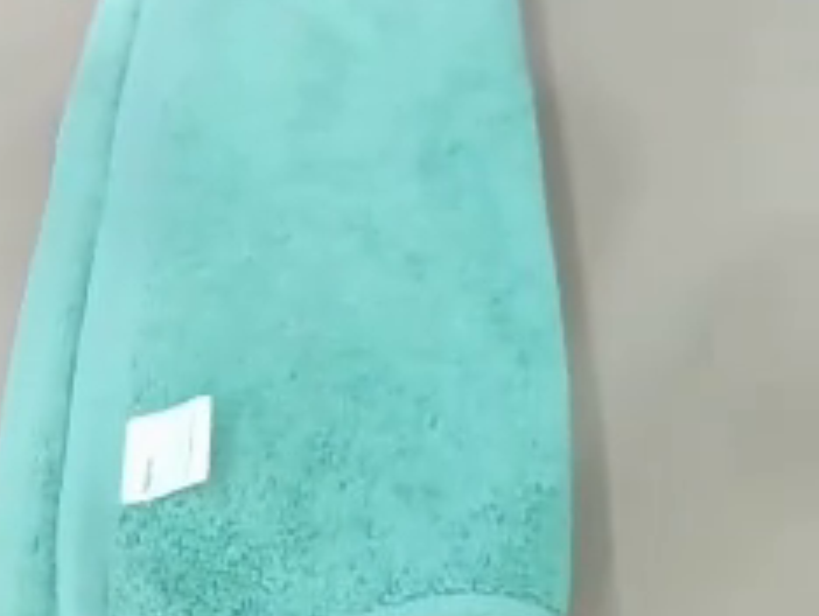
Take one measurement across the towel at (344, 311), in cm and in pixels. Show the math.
Actual size ≈ 18.5 cm
Edges: (14, 354), (556, 285)
Apparent size = √((556 - 14)² + (354 - 285)²) = 546 px
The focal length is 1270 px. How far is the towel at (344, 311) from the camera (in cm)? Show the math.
Depth = focal length · actual size / apparent size = 1270 · 18.5 / 546 = 43.0 cm
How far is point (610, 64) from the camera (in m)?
0.490
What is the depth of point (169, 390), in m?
0.405
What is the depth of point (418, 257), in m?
0.431
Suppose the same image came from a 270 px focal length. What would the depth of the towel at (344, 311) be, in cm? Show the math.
Depth = focal length · actual size / apparent size = 270 · 18.5 / 546 = 9.1 cm
